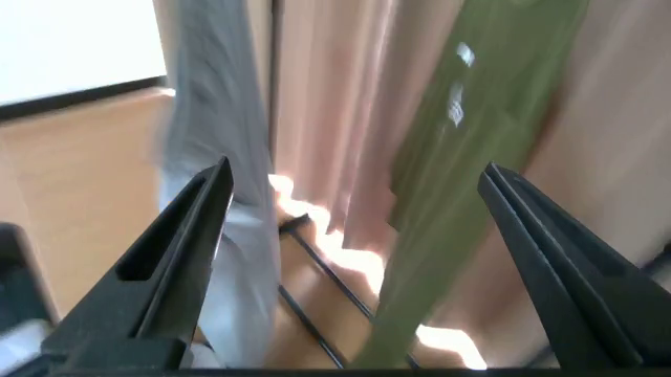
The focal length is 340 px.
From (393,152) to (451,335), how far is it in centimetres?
59.6

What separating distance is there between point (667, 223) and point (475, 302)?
0.477m

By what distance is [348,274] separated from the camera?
101.0 centimetres

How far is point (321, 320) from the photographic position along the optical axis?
0.922m

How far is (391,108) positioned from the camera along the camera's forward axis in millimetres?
695

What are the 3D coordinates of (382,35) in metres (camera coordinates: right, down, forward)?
(0.096, -0.308, 0.673)

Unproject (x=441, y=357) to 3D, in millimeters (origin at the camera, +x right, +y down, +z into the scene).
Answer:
(302, 472, 941)

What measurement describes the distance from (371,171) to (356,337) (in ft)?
1.460

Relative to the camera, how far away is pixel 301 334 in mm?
903

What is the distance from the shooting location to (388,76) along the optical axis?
67.0cm

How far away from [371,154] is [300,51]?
324mm

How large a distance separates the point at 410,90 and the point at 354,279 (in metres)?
0.576

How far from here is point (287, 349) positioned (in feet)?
2.868

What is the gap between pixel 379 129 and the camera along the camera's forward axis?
0.731 metres

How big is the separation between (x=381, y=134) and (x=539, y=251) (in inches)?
25.66

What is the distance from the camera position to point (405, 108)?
0.687 metres

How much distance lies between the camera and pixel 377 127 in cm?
73.0

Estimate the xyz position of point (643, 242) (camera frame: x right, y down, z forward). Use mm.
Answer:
(445, 77, 481)
